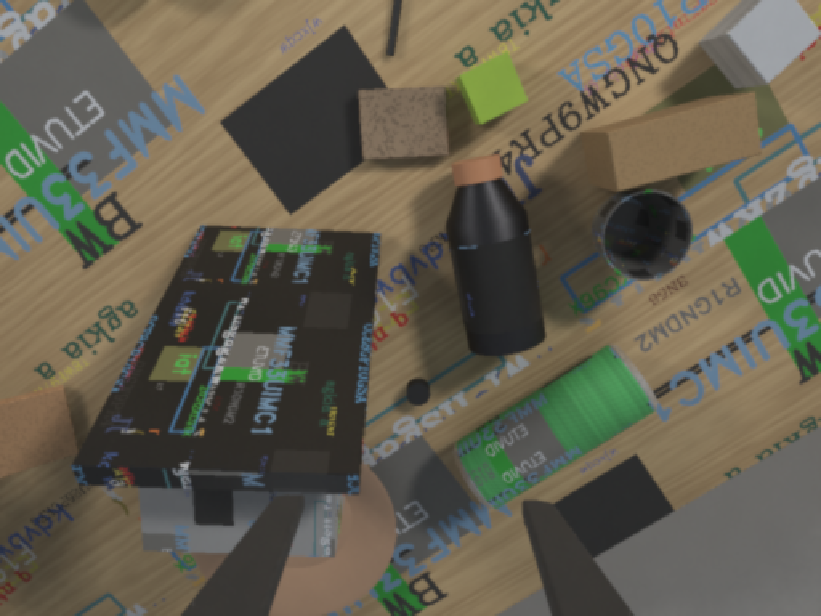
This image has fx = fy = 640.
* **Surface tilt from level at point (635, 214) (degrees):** 1
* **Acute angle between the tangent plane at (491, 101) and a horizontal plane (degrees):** 0
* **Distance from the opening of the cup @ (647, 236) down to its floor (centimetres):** 4.6
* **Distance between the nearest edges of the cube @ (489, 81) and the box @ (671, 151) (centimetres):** 4.4
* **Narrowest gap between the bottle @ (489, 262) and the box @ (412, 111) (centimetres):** 0.7
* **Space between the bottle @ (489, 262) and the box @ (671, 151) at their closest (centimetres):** 4.8
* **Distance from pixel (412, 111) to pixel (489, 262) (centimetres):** 10.6
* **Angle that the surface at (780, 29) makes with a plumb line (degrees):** 90
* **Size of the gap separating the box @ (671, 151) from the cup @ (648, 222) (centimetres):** 0.4
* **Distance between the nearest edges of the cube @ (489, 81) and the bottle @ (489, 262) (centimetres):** 2.0
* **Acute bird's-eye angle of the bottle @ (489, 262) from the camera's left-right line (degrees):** 78
